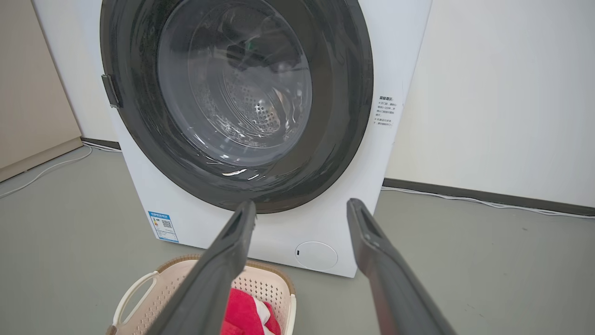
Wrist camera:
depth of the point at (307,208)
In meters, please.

Around 0.506 m.

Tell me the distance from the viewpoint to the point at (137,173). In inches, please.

Depth: 21.9 in.

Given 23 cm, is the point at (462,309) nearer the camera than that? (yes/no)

no

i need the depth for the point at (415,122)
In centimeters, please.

I'd estimate 78.3 cm.

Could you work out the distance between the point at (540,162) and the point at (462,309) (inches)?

Around 23.1 in, point to point.

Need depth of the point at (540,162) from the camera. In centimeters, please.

Roughly 73.9 cm from the viewpoint.

